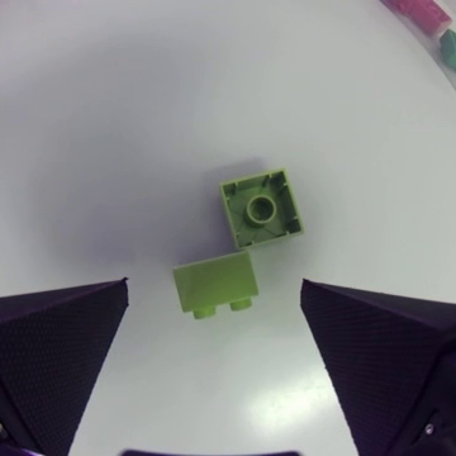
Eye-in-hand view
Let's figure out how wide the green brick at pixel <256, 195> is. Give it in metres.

~0.032 metres

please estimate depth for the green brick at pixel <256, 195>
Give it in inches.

~5.1 inches

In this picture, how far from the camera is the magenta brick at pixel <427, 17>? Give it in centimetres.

~14.7 centimetres

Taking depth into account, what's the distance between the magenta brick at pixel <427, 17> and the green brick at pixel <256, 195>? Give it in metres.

~0.220 metres

